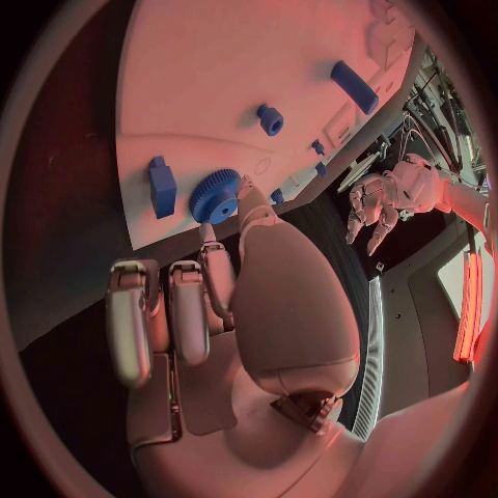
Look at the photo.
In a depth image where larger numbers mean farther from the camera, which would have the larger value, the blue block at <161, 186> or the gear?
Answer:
The gear
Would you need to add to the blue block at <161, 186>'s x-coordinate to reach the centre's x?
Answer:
Yes
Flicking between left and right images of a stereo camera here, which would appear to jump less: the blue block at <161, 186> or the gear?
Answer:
The gear
